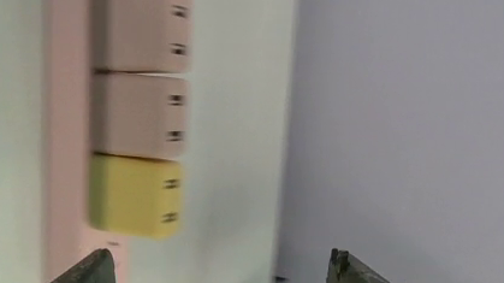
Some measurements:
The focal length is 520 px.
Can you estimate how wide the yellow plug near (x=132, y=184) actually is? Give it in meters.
0.048
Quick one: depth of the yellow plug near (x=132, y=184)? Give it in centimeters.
26.4
